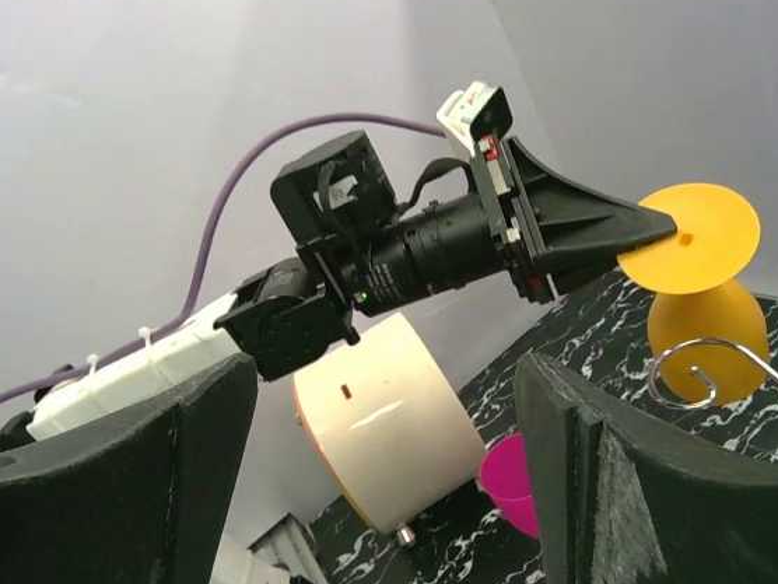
end effector approach offset of the thin yellow disc @ (714, 245) (centimetres):
12.9
L/R of the thin yellow disc @ (714, 245) w.r.t. gripper:
right
